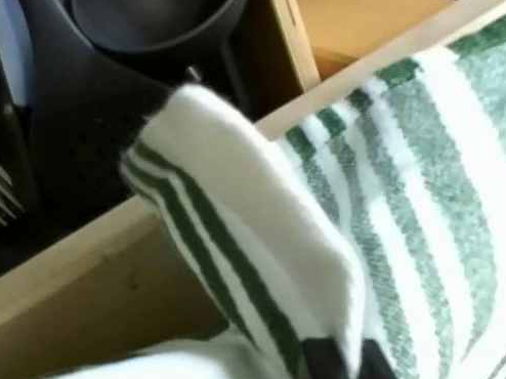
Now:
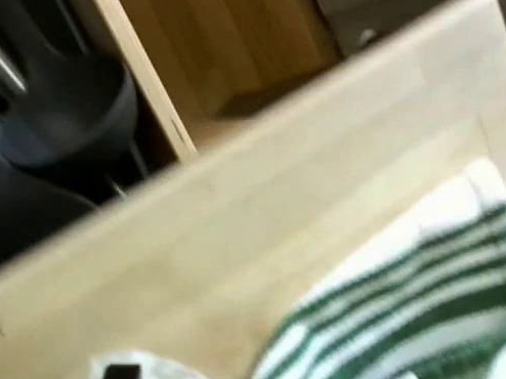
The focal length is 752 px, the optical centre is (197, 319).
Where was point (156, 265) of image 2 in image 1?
hidden
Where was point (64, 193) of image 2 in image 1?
[156, 86]
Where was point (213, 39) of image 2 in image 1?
out of view
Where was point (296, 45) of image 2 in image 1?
out of view
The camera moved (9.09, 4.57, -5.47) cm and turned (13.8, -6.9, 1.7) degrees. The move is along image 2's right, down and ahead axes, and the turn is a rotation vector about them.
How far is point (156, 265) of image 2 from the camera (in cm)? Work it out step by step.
In image 1: hidden, so can't triangulate
Estimated depth ≈ 32.1 cm
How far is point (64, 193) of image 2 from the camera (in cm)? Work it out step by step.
In image 1: (156, 86)
Lens distortion: small
Without the rotation = (156, 86) rotated by (-13.8, 6.9, -1.7) degrees = (243, 274)
Parallax in x = 243 − 64 = 179 px
Pixels from centre = 243 − 197 = 46 px
Depth = (focal length × move right − pixels from centre × move ahead) / parallax = (752 × 9.09 − 46 × (-5.47)) / 179 = (6835.68 − (-251.62)) / 179 = 7087.3 / 179 = 39.6 cm
